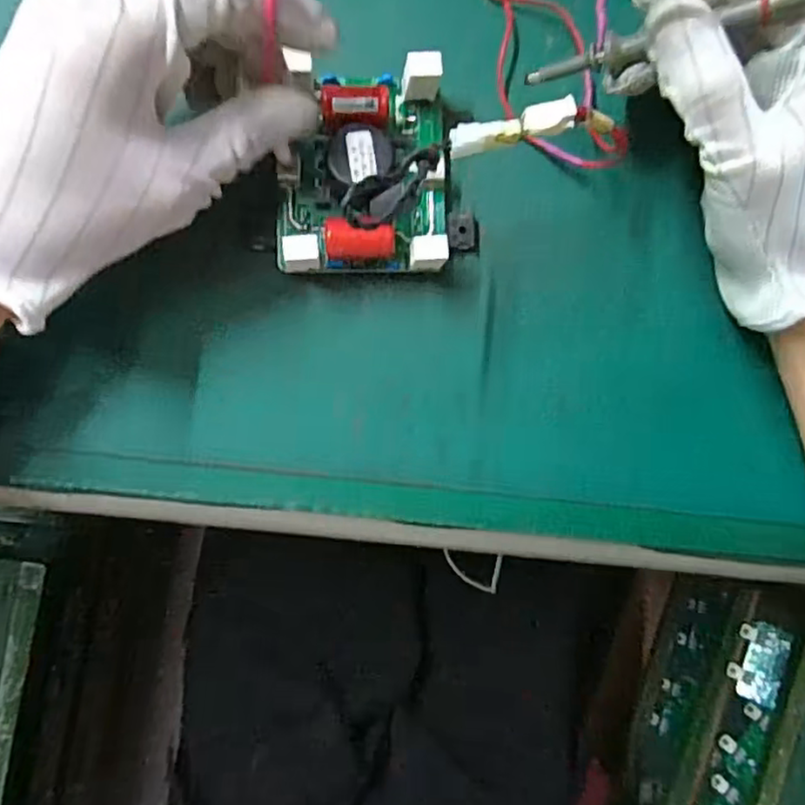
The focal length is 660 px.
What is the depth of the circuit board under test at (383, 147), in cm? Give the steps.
Edge pixels: (409, 52), (407, 274)
Actual size: about 9.3 cm
Size in the image = sqrt((409 - 407)^2 + (274 - 52)^2) = 222 px
Distance from the camera = focal length * actual size / size in the image = 660 * 9.3 / 222 = 27.6 cm
